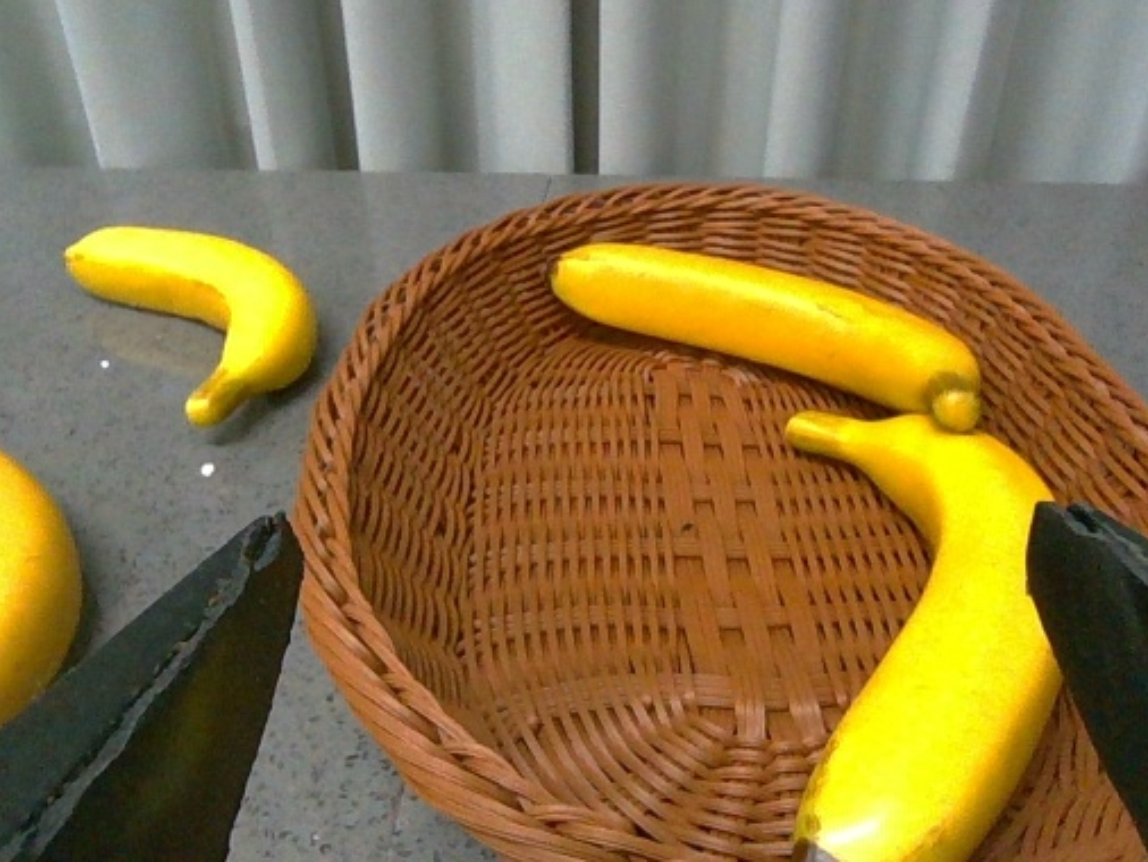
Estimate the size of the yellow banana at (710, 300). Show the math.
Actual size ≈ 17.6 cm
Edge pixels: (564, 256), (979, 383)
Apparent size = √((979 - 564)² + (383 - 256)²) = 434 px
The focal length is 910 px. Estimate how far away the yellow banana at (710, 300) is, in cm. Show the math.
Depth = focal length · actual size / apparent size = 910 · 17.6 / 434 = 36.9 cm
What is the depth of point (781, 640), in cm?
27.1
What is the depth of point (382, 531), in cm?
26.7
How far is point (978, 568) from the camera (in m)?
0.24
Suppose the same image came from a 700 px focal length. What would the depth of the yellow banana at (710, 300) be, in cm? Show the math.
Depth = focal length · actual size / apparent size = 700 · 17.6 / 434 = 28.4 cm
